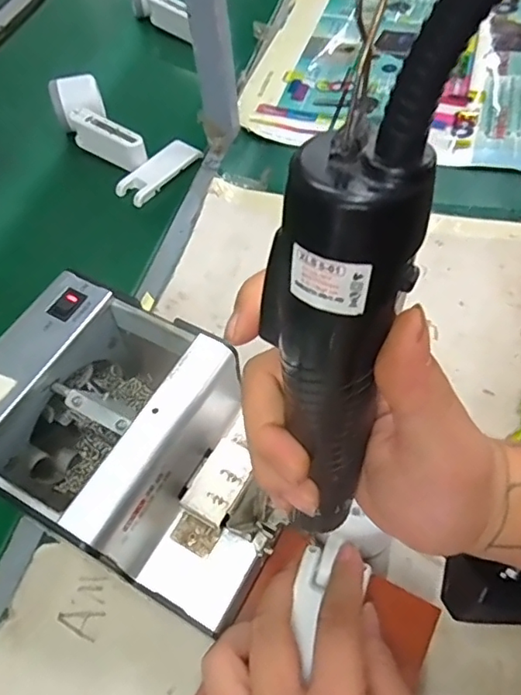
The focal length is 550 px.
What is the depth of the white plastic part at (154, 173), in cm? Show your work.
Edges: (120, 197), (187, 144)
Real size ~ 9.6 cm
Apparent size = sqrt((187 - 120)**2 + (197 - 144)**2) = 85 px
Depth = focal length * real size / apparent size = 550 * 9.6 / 85 = 62.1 cm
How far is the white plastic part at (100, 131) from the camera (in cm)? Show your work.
Edges: (59, 78), (133, 171)
Real size ~ 14.0 cm
Apparent size = sqrt((133 - 59)**2 + (171 - 78)**2) = 119 px
Depth = focal length * real size / apparent size = 550 * 14.0 / 119 = 64.7 cm
